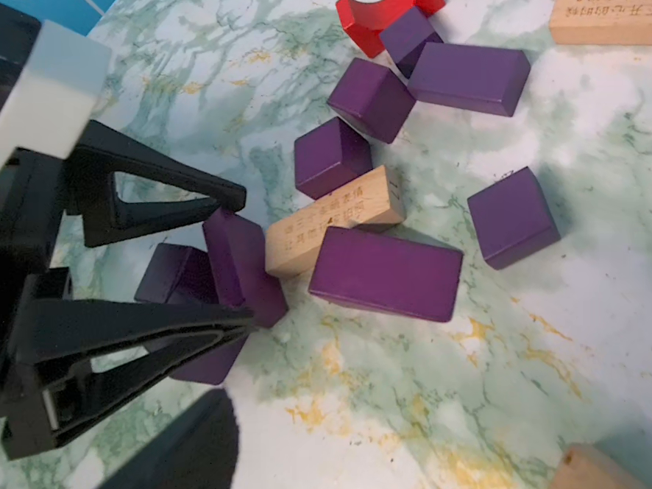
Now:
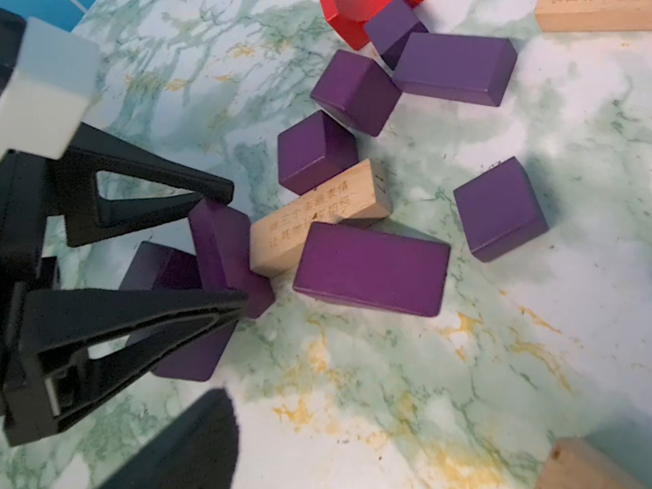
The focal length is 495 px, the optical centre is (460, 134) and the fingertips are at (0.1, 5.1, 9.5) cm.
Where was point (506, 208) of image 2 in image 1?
[519, 217]
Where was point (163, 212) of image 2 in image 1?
[178, 215]
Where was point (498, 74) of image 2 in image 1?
[512, 85]
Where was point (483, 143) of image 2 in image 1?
[496, 152]
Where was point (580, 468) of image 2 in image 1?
[592, 473]
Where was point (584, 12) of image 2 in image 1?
[597, 26]
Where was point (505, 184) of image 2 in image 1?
[517, 193]
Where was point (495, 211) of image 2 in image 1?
[508, 220]
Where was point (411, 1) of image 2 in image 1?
[426, 11]
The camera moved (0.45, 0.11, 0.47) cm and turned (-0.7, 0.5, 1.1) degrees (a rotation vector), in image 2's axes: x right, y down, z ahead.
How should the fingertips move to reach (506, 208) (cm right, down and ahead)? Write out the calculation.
Same point in image 1: (519, 217)
Lens distortion: small
With the camera's turn undone = (519, 217) rotated by (0.7, -0.5, -1.1) degrees = (516, 210)
Disparity in x = 516 − 506 = 10 px
Pixels from centre = 516 − 460 = 56 px
Depth = (focal length × move right − pixels from centre × move ahead) ÷ disparity = (495 × 0.45 − 56 × 0.47) ÷ 10 = (222.75 − 26.32) ÷ 10 = 196.43 ÷ 10 = 19.6 cm
Right of the camera ≈ 1.9 cm
Down from the camera ≈ 2.8 cm
From the fingertips = (right, down, depth) − fingertips = (1.9, 2.8, 19.6) − (0.1, 5.1, 9.5) = (1.8, -2.3, 10.1) cm
Would the fingertips close on that exact spot? no
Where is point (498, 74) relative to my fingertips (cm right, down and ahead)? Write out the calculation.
Same point in image 1: (512, 85)
Lens distortion: small
With the camera's turn undone = (512, 85) rotated by (0.7, -0.5, -1.1) degrees = (507, 78)
Disparity in x = 507 − 498 = 9 px, too small to triangulate
Depth by eye ≈ 23.6 cm
Right of the camera ≈ 1.8 cm
Down from the camera ≈ -2.7 cm
From the fingertips = (right, down, depth) − fingertips = (1.8, -2.7, 23.6) − (0.1, 5.1, 9.5) = (1.7, -7.8, 14.1) cm
Would the fingertips close on that exact spot? no
